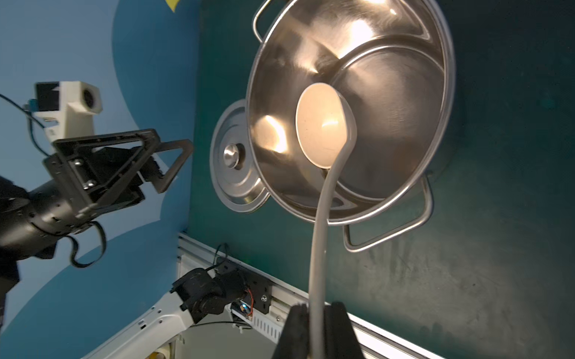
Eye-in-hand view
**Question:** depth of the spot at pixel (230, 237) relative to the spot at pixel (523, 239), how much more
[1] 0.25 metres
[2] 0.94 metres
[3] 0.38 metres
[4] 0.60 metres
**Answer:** 3

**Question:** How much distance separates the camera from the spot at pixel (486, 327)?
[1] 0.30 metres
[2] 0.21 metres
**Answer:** 1

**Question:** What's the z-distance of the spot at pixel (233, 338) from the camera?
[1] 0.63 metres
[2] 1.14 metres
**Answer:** 1

